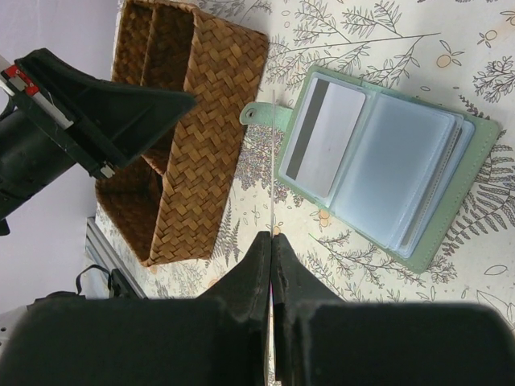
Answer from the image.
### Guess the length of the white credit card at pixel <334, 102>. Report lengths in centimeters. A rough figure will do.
Roughly 9 cm.

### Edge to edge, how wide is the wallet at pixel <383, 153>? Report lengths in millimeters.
I'd say 100 mm.

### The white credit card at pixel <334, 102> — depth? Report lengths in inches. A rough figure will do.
Looks like 11 in.

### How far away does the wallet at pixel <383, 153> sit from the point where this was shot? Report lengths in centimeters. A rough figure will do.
24 cm from the camera.

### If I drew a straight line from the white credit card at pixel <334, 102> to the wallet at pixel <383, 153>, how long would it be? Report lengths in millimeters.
I get 59 mm.

